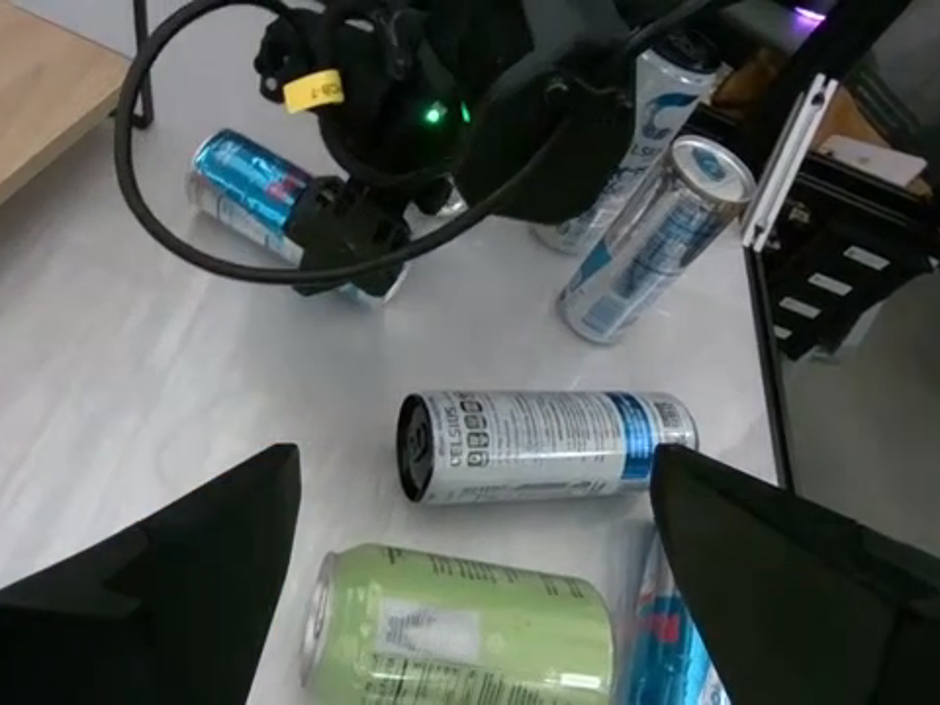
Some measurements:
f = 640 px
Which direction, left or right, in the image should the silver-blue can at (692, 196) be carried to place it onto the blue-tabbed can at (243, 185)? left
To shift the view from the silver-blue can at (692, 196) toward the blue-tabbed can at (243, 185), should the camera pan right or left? left
